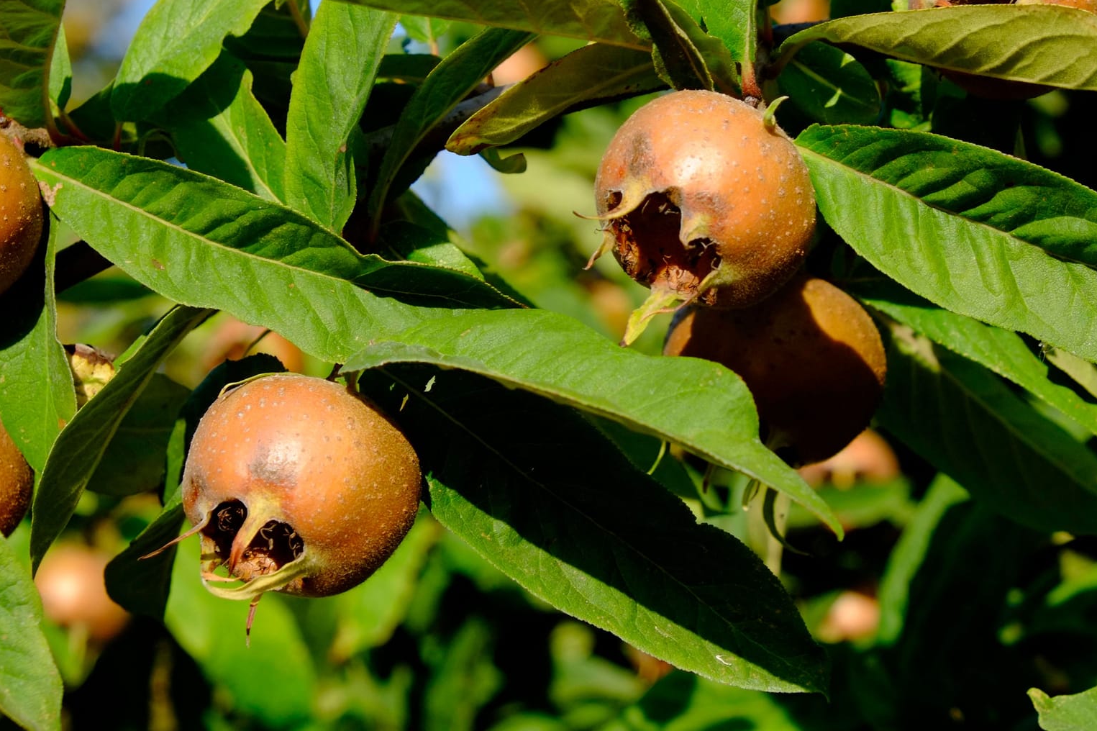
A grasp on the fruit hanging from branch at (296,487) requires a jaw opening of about 1.5 inches.
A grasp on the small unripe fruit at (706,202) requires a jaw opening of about 1.5 inches.
